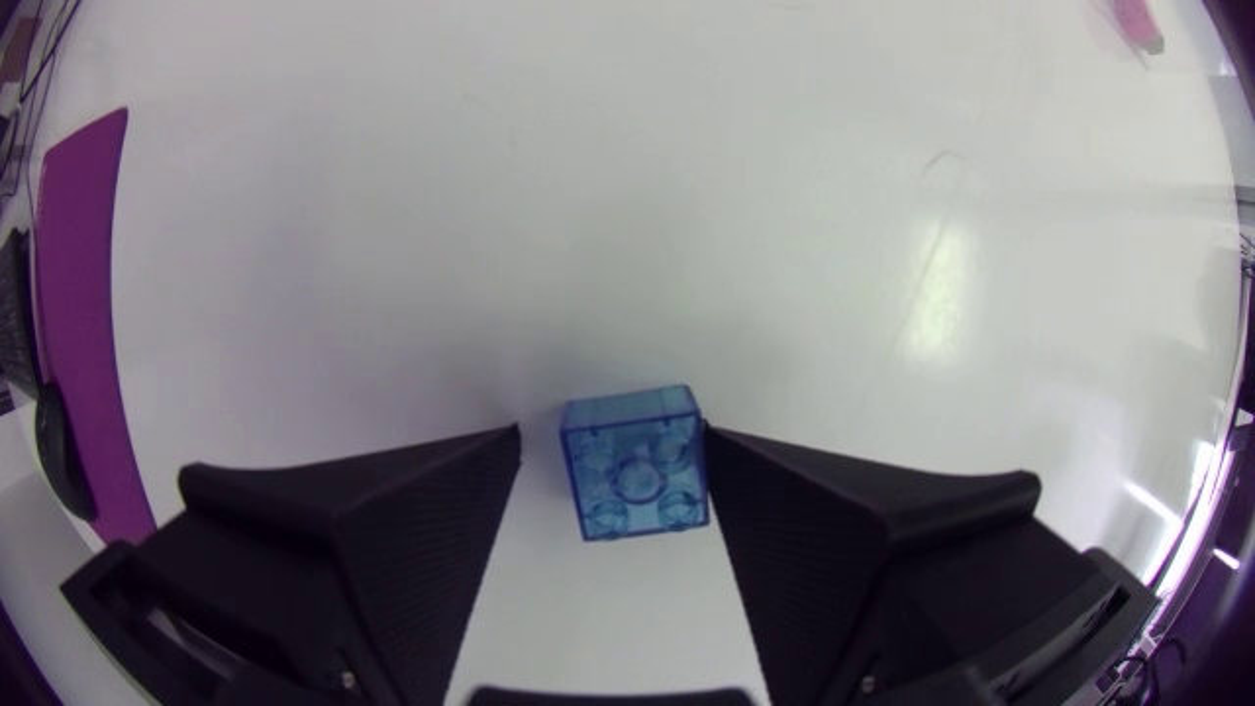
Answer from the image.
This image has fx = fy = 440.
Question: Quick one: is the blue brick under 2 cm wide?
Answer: no

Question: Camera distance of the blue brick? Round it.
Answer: 10 cm

